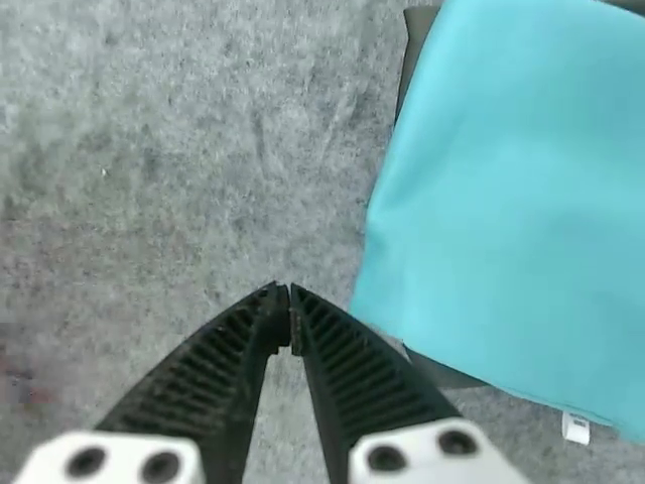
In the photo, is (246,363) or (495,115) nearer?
(246,363)

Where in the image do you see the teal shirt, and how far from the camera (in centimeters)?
[514, 202], 16.8 centimeters

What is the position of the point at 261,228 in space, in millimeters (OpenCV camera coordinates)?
(-24, -3, 202)

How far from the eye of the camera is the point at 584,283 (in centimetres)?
16.9

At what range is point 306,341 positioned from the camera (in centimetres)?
11.3

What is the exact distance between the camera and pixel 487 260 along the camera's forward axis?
169 mm

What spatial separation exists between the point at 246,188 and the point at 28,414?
0.149 m

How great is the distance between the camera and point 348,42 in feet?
0.621

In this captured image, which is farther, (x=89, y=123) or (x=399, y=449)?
(x=89, y=123)

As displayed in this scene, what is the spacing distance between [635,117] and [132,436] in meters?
0.186

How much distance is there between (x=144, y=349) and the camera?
211 millimetres

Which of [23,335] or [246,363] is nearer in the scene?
[246,363]

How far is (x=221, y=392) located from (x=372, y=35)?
0.155 metres

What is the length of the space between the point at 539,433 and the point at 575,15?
0.599 feet

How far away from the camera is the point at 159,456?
7.3 centimetres

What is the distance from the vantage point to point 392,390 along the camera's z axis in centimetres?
9.3

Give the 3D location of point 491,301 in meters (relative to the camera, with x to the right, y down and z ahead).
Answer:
(0.064, 0.024, 0.168)

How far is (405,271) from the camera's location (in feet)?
0.560
